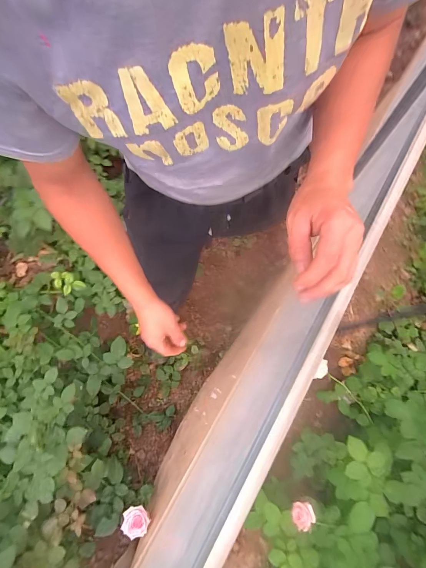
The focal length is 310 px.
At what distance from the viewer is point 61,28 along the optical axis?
19.6cm

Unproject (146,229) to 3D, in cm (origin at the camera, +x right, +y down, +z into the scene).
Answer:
(-13.0, -10.7, 59.6)

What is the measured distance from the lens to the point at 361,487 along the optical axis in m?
0.68

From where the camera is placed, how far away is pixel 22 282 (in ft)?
3.08

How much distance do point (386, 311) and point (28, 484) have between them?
1286 millimetres

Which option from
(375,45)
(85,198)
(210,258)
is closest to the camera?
(375,45)

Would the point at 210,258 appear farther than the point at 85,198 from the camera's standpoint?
Yes

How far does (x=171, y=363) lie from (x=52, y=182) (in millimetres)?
881

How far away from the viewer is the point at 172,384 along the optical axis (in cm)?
110.9

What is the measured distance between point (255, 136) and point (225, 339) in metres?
0.94

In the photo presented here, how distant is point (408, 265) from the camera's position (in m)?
1.27

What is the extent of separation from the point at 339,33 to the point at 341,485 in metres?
0.89

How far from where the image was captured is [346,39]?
0.24 m

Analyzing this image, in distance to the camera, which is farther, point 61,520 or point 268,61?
point 61,520

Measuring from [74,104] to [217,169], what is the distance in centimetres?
17.2

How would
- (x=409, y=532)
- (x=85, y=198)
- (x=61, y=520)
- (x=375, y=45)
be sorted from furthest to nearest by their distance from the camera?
(x=409, y=532)
(x=61, y=520)
(x=85, y=198)
(x=375, y=45)

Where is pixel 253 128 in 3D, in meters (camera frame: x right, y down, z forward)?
(0.041, -0.154, 0.305)

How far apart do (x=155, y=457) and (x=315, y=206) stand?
1040 millimetres

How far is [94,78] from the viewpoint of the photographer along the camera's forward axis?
229 millimetres

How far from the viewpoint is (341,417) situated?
1.08m

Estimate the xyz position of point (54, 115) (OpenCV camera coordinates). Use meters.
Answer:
(-0.134, -0.143, 0.260)

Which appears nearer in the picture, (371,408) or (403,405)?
(403,405)

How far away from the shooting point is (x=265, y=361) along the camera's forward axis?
0.85 metres
